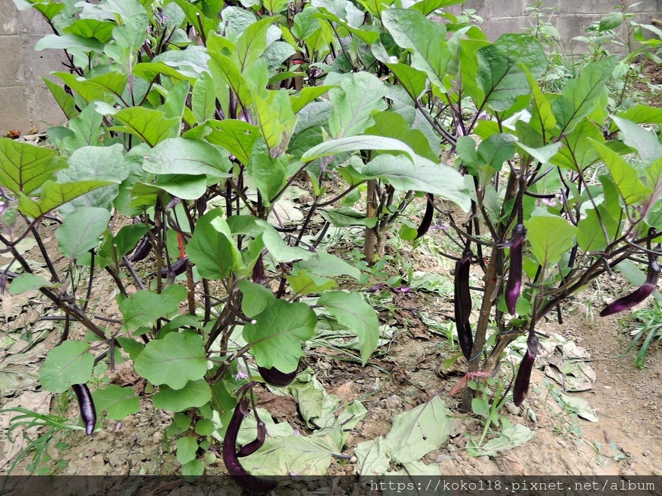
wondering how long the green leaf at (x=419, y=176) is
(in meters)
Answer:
0.21
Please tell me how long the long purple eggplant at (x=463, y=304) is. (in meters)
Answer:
0.26
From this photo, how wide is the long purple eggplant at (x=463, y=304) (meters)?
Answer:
0.04
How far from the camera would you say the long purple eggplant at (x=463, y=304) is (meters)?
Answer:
1.81
